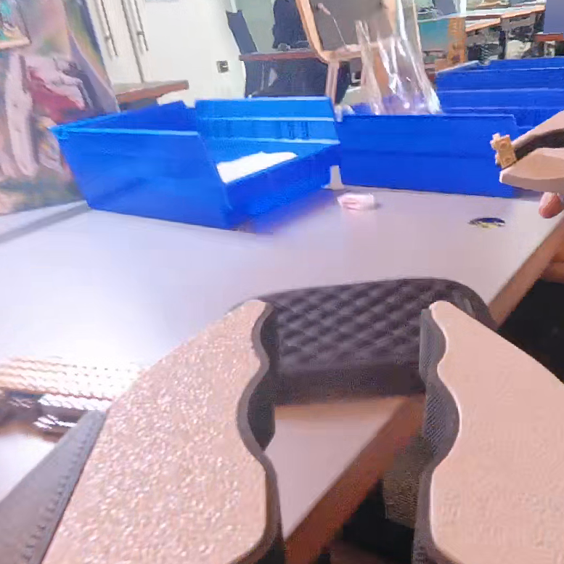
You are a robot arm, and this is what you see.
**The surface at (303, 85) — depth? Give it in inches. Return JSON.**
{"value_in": 154.2}

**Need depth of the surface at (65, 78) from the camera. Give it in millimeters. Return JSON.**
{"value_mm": 824}

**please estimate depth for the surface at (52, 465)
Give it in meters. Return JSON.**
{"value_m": 0.085}

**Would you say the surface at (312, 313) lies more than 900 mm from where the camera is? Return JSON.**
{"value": false}

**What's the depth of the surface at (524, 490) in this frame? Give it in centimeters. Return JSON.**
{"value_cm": 7.3}

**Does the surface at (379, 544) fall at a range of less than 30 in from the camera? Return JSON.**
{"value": false}

